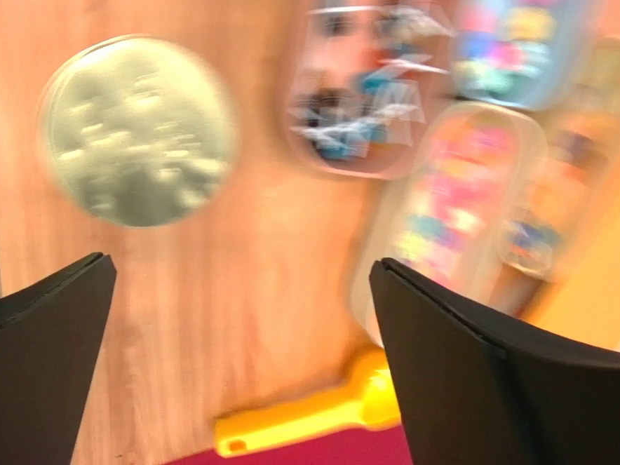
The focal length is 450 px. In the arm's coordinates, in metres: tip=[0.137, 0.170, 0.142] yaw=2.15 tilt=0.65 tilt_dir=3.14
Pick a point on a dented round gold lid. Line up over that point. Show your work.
Dented round gold lid: at (138, 113)
Going straight down, the gripper lands at: (184, 199)
Error right in the picture ≈ -0.017 m
Error up in the picture ≈ 0.041 m
Picture right, in the arm's axes = (cos(yaw), sin(yaw)) = (cos(2.15), sin(2.15)) = (-0.547, 0.837)
Picture up, in the arm's axes = (-sin(yaw), cos(yaw)) = (-0.837, -0.547)
Move = error right × picture right + error up × picture up = -0.017 × (-0.547, 0.837) + 0.041 × (-0.837, -0.547) = (-0.025, -0.037) m
New position = tip + move = (0.137, 0.170) + (-0.025, -0.037) = (0.112, 0.133) m
Distance to move = √((-0.025)² + (-0.037)²) = 0.045 m
Lined up to begin with (within 0.02 m)? 0.045 ≥ 0.02, so no
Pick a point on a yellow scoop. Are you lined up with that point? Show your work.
Yellow scoop: at (359, 404)
Going straight down, the gripper lands at: (184, 199)
Error right in the picture ≈ 0.134 m
Error up in the picture ≈ -0.194 m
Picture right, in the arm's axes = (cos(yaw), sin(yaw)) = (cos(2.15), sin(2.15)) = (-0.547, 0.837)
Picture up, in the arm's axes = (-sin(yaw), cos(yaw)) = (-0.837, -0.547)
Move = error right × picture right + error up × picture up = 0.134 × (-0.547, 0.837) + (-0.194) × (-0.837, -0.547) = (0.089, 0.218) m
New position = tip + move = (0.137, 0.170) + (0.089, 0.218) = (0.226, 0.388) m
Distance to move = √(0.089² + 0.218²) = 0.235 m
Lined up (within 0.02 m)? 0.235 ≥ 0.02, so no
